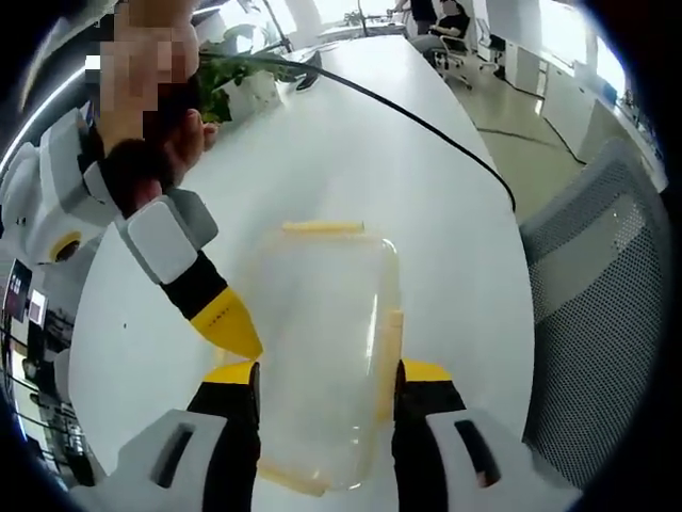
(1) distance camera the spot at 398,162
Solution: 0.284 meters.
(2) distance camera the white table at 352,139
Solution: 0.338 meters.
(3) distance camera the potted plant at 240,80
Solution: 0.387 meters.
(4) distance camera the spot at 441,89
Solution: 0.373 meters.
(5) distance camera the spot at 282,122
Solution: 0.448 meters.
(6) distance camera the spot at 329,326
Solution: 0.204 meters.
